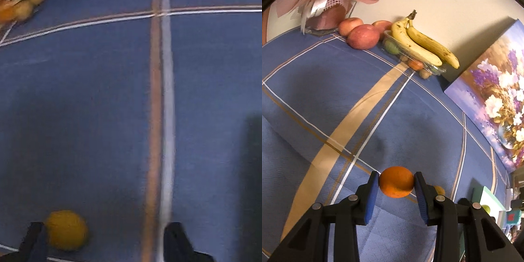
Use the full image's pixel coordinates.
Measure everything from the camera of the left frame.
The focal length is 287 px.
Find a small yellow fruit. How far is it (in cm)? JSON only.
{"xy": [66, 230], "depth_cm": 16.6}
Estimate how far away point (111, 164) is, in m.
0.195
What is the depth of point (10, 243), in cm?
19.3
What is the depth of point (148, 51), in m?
0.229
